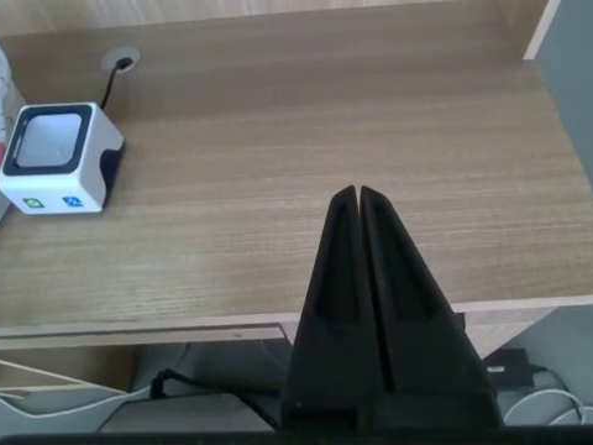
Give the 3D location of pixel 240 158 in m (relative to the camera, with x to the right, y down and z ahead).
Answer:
(-0.062, -0.072, 0.458)

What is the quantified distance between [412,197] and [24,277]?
1.310 feet

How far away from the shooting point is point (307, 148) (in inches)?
17.95

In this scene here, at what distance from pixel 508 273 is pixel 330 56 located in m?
0.349

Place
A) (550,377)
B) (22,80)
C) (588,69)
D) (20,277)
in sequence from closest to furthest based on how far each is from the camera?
(20,277) → (22,80) → (550,377) → (588,69)

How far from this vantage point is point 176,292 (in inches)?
15.38

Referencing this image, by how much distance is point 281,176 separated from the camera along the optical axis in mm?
441

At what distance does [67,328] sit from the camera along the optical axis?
398 millimetres

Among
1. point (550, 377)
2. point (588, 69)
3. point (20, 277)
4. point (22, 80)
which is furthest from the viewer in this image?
point (588, 69)

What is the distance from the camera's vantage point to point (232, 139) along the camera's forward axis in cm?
47.4

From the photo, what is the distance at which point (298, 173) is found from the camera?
44.0cm

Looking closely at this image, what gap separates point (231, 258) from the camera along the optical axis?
1.312 ft

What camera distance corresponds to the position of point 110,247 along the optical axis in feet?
1.379

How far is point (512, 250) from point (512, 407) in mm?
746

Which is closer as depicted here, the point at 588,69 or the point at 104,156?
the point at 104,156

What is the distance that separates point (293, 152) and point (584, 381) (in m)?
0.988

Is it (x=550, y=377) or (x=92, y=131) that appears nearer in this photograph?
(x=92, y=131)

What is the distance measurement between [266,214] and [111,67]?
0.329m

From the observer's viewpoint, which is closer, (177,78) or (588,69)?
(177,78)

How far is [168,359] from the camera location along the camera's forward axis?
104.2 cm

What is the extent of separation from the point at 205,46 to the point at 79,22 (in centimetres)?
21.6

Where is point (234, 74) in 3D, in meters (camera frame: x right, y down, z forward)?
(-0.080, -0.192, 0.527)

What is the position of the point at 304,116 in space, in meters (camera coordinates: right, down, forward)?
(0.010, -0.126, 0.479)
